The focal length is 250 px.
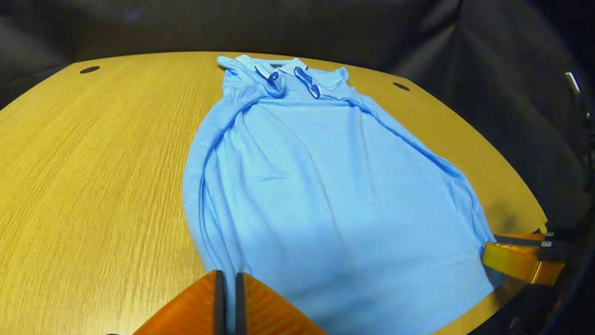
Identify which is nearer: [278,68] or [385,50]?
[278,68]

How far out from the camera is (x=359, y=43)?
0.64 meters

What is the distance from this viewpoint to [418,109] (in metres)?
0.50

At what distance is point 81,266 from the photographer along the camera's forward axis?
107mm

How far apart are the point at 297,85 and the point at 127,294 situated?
40.5 cm

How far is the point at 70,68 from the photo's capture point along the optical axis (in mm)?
406

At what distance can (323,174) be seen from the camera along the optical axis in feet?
0.79

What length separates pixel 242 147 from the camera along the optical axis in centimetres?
24.5

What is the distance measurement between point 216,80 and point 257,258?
13.99 inches

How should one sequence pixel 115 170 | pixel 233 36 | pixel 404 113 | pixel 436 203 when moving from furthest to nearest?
1. pixel 233 36
2. pixel 404 113
3. pixel 436 203
4. pixel 115 170

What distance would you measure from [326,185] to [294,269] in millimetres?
97

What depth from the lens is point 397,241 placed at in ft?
0.64

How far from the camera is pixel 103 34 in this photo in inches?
16.76

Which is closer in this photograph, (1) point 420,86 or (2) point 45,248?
(2) point 45,248

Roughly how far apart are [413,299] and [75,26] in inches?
35.53

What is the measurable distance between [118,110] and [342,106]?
33.1cm

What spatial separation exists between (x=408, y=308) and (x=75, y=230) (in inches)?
10.50

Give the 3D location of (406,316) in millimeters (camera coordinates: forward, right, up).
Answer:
(142, 93, -121)

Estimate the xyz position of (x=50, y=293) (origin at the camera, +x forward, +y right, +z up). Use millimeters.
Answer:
(80, -158, -98)

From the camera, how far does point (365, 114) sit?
1.220 feet

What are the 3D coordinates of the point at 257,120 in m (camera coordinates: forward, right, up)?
(0.289, -0.047, 0.064)

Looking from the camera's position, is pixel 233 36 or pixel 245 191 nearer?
pixel 245 191

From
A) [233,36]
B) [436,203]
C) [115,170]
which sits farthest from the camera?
[233,36]
